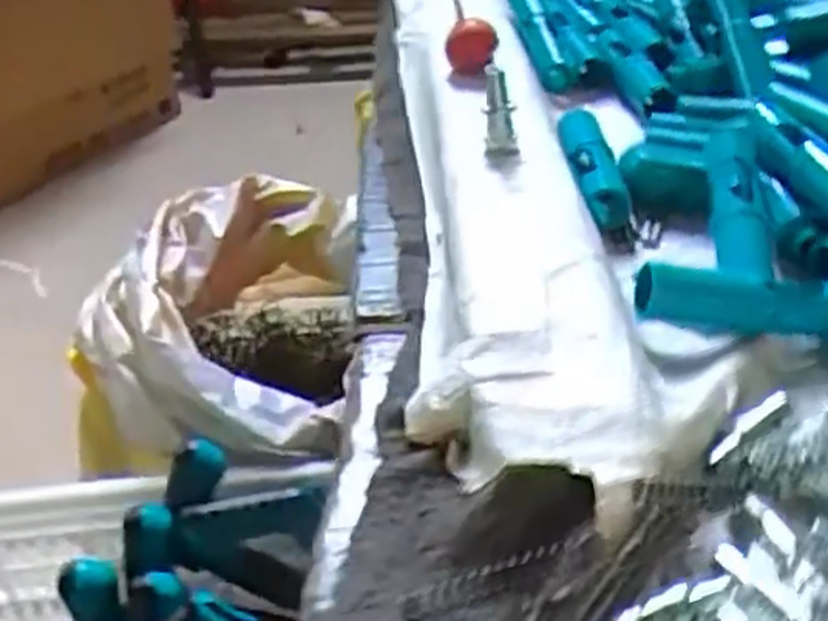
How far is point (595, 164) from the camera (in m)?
0.619
